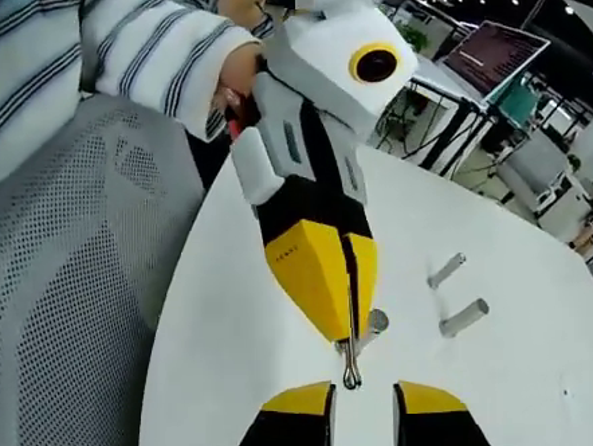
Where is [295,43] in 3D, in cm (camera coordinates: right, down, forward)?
(-0.5, -8.9, 12.1)

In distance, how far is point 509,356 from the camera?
0.920 feet

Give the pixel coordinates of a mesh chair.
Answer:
[51, 280]

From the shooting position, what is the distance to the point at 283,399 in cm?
8.8

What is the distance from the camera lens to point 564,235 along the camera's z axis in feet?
7.254

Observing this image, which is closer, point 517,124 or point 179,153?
point 179,153

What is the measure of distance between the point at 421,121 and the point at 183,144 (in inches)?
89.30

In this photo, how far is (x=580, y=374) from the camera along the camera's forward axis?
0.277 metres

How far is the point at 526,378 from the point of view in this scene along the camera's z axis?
258mm

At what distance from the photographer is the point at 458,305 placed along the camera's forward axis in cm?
32.3

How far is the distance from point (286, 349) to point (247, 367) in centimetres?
4.0

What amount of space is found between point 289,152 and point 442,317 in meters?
0.295

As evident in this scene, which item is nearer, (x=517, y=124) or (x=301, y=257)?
(x=301, y=257)

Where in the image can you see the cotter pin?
(348, 366)

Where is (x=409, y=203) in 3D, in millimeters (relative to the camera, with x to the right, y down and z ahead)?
(188, -36, 450)

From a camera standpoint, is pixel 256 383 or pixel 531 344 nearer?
pixel 256 383

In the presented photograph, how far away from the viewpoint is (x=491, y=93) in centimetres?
46.0

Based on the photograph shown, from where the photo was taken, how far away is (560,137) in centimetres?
344.3

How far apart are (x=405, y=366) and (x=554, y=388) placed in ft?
1.033
